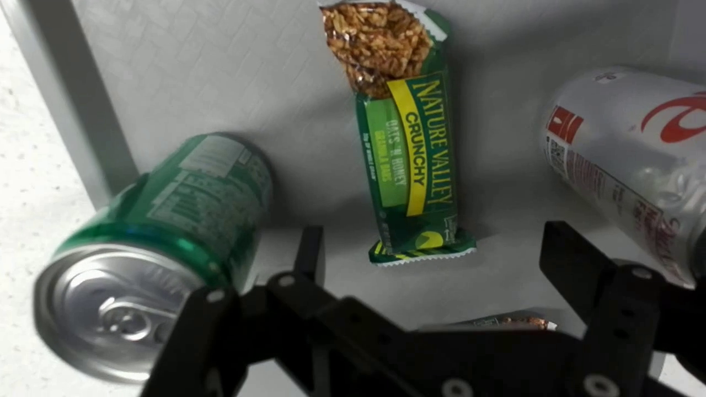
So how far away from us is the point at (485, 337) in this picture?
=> 4 inches
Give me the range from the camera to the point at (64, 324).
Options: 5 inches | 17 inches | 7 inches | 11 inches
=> 5 inches
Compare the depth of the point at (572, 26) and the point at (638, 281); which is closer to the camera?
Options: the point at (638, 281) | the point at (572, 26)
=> the point at (638, 281)
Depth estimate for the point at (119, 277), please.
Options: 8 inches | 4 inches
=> 4 inches
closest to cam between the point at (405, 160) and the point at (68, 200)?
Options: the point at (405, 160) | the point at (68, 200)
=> the point at (405, 160)
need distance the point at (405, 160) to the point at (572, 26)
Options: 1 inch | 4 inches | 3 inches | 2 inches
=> 4 inches
